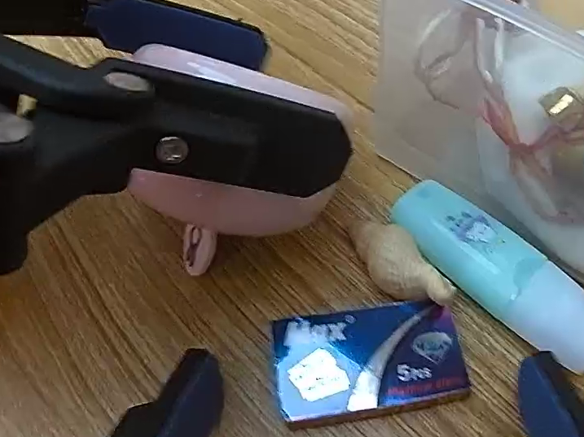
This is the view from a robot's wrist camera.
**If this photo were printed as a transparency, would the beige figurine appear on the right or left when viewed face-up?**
right

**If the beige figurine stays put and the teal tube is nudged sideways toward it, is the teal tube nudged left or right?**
left

